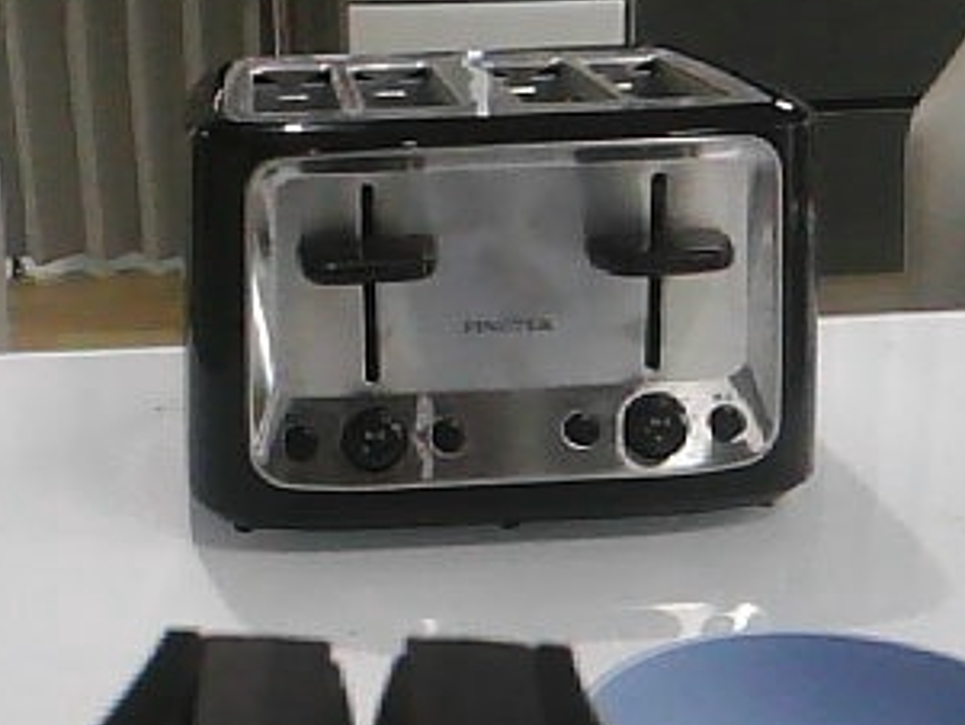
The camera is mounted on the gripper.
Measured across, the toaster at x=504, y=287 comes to 24.8 cm.
